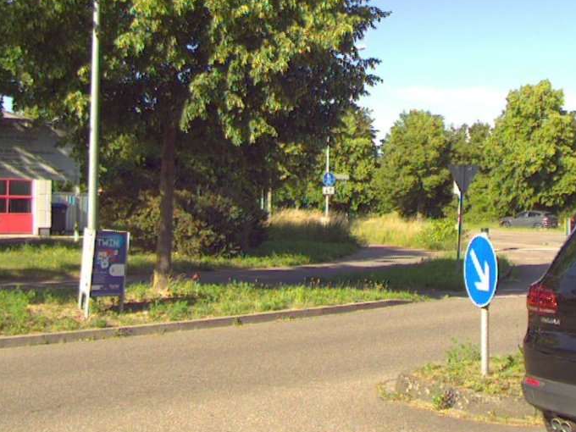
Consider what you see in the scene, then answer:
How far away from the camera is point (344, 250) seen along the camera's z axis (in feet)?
90.5

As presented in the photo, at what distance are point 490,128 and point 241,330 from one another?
213ft

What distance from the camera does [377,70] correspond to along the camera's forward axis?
1368 centimetres

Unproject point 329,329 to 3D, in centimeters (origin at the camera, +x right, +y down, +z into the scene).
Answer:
(52, 141, 1087)

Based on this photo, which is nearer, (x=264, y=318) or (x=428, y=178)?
(x=264, y=318)

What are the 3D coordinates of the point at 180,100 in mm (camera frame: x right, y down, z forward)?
(-1688, -1743, 12984)

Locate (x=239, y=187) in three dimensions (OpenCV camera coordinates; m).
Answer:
(-1.44, -0.81, 24.39)

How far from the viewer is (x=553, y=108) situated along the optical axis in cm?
6890

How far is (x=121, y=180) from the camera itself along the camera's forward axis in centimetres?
2224

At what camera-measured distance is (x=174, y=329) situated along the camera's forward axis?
35.4 feet

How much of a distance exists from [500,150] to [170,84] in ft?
203

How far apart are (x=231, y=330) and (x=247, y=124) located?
3553mm

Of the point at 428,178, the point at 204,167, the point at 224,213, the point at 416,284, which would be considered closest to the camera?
the point at 416,284

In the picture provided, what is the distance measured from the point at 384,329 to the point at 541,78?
64173mm

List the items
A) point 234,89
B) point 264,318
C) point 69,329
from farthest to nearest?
1. point 234,89
2. point 264,318
3. point 69,329

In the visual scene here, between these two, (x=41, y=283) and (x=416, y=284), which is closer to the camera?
(x=41, y=283)

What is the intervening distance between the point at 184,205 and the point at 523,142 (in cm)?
5170

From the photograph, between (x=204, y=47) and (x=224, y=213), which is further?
(x=224, y=213)

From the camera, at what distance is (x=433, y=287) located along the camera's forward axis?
17878 mm

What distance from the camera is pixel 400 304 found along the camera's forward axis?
1424 cm

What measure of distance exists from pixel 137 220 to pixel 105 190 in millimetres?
1581

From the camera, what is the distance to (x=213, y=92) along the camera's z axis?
1247 cm

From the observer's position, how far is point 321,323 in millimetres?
11755
